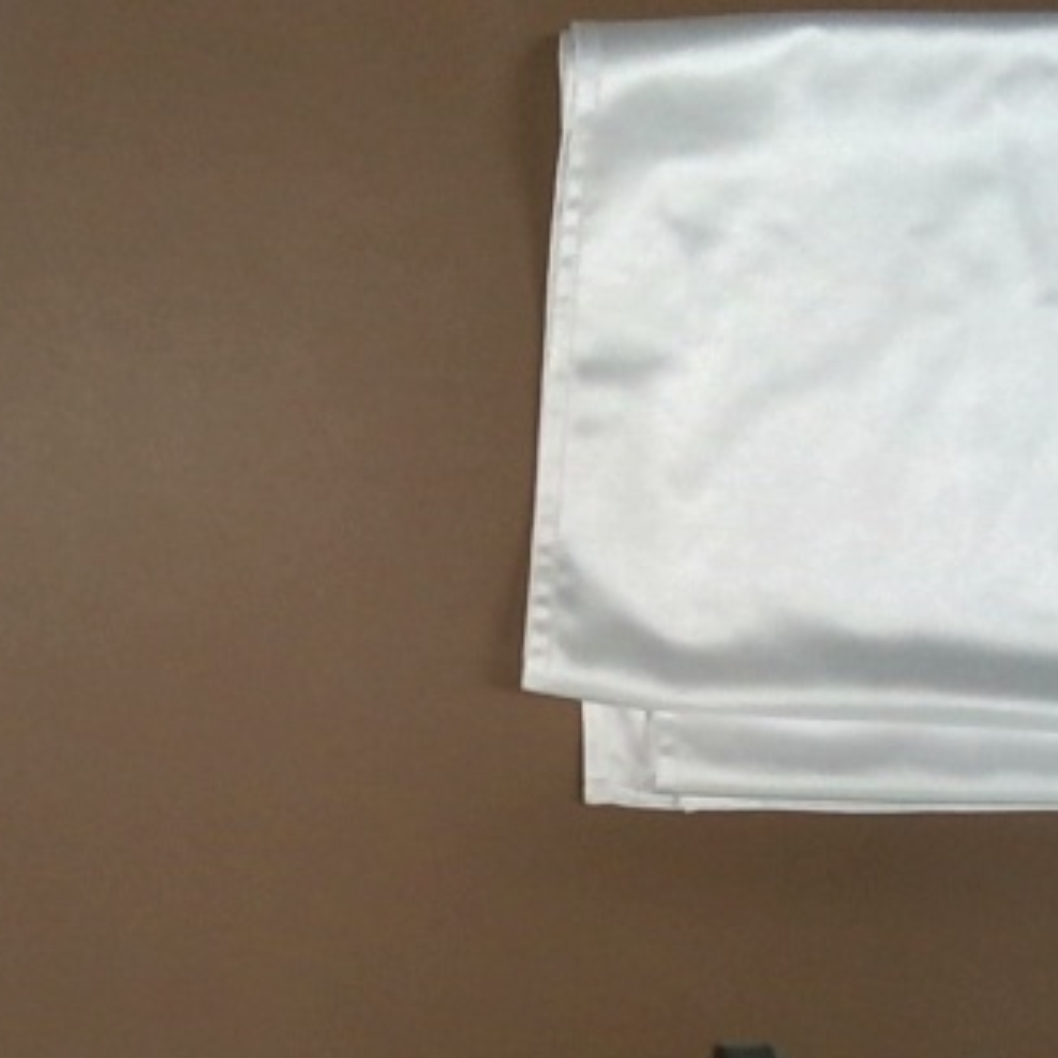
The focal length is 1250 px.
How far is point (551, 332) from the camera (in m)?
0.579
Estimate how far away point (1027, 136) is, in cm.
56.0
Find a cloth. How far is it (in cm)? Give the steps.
Position in the image: (988, 448)
Endpoints: (984, 17), (984, 808)
Size in pixels = 808 − 17 = 791 px
Actual size ≈ 35.9 cm
Depth = focal length × actual size ÷ size in pixels = 1250 × 35.9 ÷ 791 = 56.7 cm
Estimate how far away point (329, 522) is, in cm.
59.2
